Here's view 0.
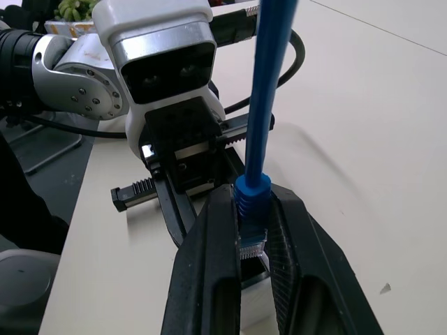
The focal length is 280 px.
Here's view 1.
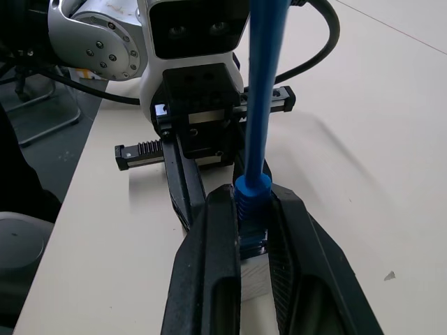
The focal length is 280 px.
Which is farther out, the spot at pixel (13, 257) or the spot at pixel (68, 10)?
The spot at pixel (13, 257).
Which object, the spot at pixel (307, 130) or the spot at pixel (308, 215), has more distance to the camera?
The spot at pixel (307, 130).
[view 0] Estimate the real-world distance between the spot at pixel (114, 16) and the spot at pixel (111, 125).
Around 19.4 cm.
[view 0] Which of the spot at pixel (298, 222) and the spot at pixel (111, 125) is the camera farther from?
The spot at pixel (111, 125).
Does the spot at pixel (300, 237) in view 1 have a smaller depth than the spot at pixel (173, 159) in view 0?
Yes.
